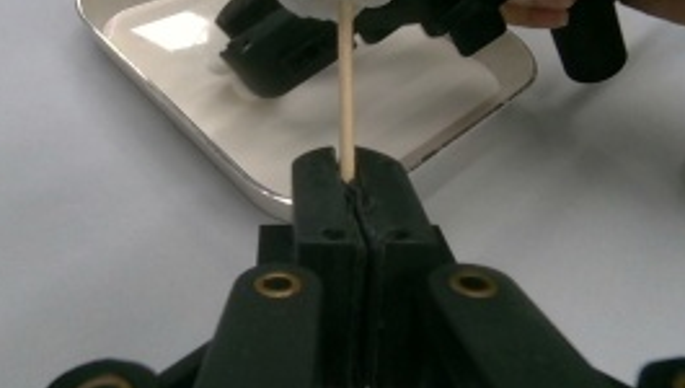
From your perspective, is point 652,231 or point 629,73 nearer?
point 652,231

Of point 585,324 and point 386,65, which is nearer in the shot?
point 585,324

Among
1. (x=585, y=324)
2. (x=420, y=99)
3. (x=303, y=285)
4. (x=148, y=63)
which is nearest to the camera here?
(x=303, y=285)

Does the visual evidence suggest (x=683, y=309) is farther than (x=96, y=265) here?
Yes

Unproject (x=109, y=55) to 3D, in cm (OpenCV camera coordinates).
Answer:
(-8.7, -5.2, 20.0)

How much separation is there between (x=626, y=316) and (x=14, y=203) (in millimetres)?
195

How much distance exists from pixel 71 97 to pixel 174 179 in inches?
2.16

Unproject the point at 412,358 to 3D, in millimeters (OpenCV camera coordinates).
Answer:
(9, 23, 80)

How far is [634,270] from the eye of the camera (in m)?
0.203

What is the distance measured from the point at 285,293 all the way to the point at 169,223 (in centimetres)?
11.2

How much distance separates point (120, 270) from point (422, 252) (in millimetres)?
110

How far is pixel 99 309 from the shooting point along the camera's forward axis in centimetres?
14.9

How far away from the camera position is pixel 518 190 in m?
0.216

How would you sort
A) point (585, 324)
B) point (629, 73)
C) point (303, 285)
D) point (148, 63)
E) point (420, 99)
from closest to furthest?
point (303, 285) < point (585, 324) < point (148, 63) < point (420, 99) < point (629, 73)

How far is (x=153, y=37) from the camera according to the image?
0.735 ft

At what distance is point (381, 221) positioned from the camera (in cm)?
8.4

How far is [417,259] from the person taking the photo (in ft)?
0.259

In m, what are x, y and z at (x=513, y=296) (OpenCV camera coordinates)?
(0.020, 0.012, 0.071)

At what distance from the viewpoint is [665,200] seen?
23.0 centimetres

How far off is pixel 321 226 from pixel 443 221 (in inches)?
4.75

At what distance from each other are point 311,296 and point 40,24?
0.681 feet

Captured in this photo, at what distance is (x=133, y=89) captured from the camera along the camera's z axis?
20.5 centimetres

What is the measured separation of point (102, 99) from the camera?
0.650ft
